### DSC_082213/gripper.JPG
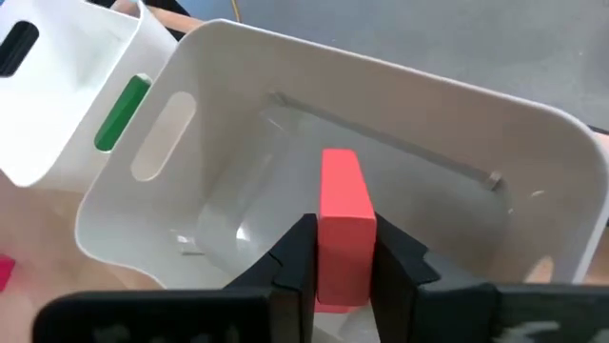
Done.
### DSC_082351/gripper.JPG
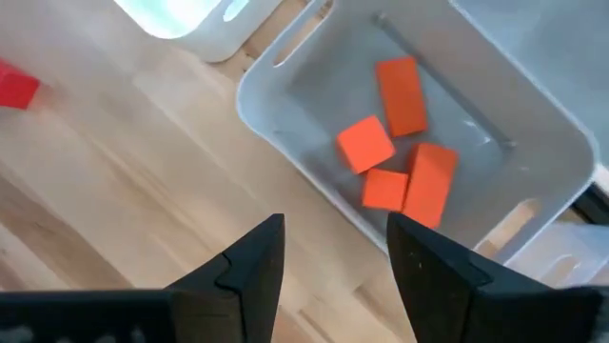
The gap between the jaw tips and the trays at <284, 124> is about 169 millimeters.
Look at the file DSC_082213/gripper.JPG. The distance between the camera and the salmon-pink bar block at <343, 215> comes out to 82 millimeters.
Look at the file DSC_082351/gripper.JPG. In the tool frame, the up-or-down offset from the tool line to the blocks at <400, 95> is 27 millimeters up.
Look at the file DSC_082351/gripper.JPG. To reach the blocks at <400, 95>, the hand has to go right.
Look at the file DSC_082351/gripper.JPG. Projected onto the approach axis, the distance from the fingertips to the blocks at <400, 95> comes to 157 millimeters.
